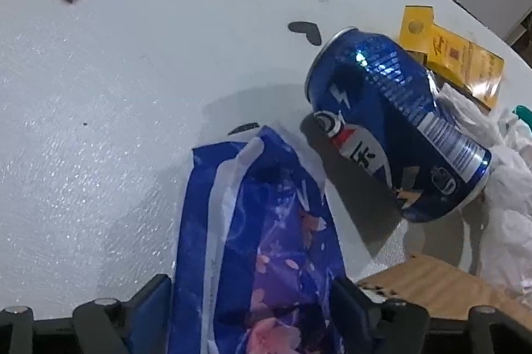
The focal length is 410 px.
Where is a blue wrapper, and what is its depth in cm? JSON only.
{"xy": [260, 260], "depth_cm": 13.7}
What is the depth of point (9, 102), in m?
0.187
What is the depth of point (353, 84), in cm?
19.5
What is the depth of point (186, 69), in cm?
23.2
